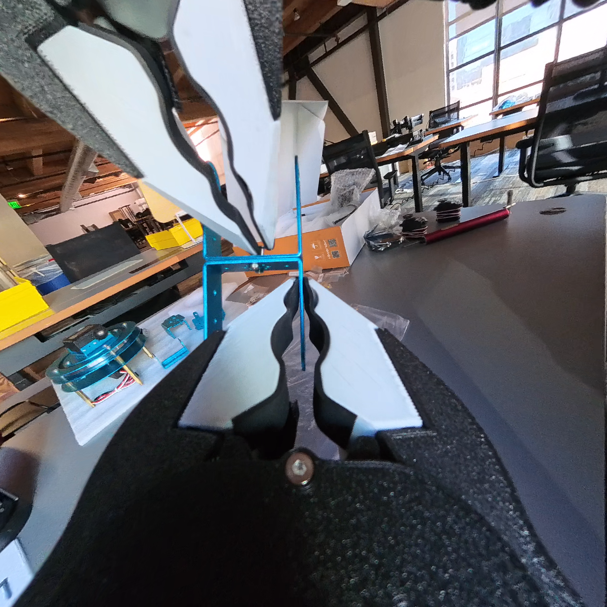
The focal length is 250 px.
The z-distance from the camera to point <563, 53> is 3.897 metres.
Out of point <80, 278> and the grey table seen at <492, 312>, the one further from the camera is point <80, 278>.
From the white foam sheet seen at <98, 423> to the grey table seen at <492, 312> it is 0.515 metres.
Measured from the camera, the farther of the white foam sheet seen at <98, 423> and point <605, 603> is the white foam sheet seen at <98, 423>.
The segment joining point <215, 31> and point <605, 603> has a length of 0.288 metres.
